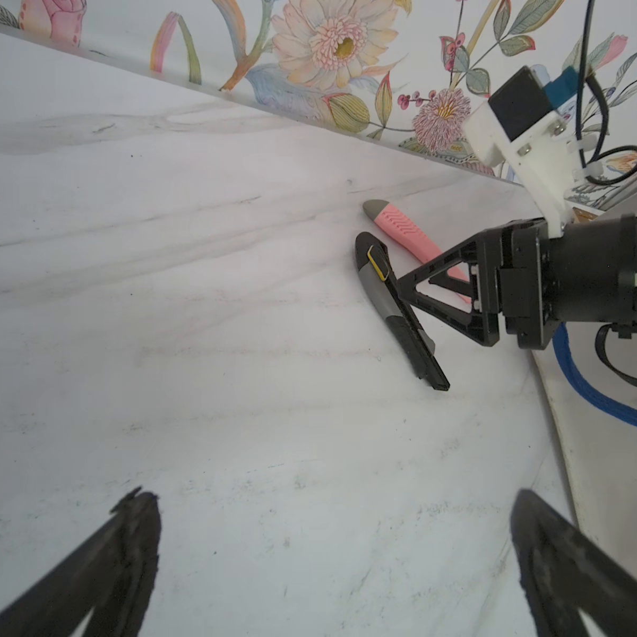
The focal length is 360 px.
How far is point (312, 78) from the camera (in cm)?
42.2
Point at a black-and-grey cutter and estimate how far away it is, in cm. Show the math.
Position in the image: (376, 275)
Edges: (358, 234), (435, 389)
Apparent size = sqrt((435 - 358)^2 + (389 - 234)^2) = 173 px
Physical size ≈ 15.0 cm
Depth = focal length * physical size / apparent size = 360 * 15.0 / 173 = 31.2 cm
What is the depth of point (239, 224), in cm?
31.0
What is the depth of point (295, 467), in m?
0.238
